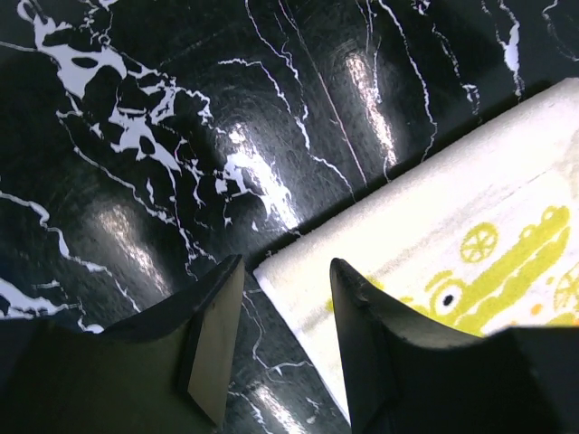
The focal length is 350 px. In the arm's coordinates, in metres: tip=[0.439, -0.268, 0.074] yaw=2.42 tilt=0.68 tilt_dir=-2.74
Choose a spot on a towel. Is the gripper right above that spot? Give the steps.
Towel: at (469, 239)
Going straight down, the gripper lands at: (253, 228)
Gap right in the picture ≈ 0.155 m
Gap up in the picture ≈ -0.018 m
Picture right, in the arm's axes = (cos(yaw), sin(yaw)) = (cos(2.42), sin(2.42)) = (-0.751, 0.661)
Picture up, in the arm's axes = (-sin(yaw), cos(yaw)) = (-0.661, -0.751)
Move = gap right × picture right + gap up × picture up = 0.155 × (-0.751, 0.661) + (-0.018) × (-0.661, -0.751) = (-0.105, 0.116) m
Target = tip + move = (0.439, -0.268) + (-0.105, 0.116) = (0.334, -0.152) m
Length of the move = √((-0.105)² + 0.116²) = 0.156 m
Lined up (within 0.02 m)? 0.156 ≥ 0.02, so no
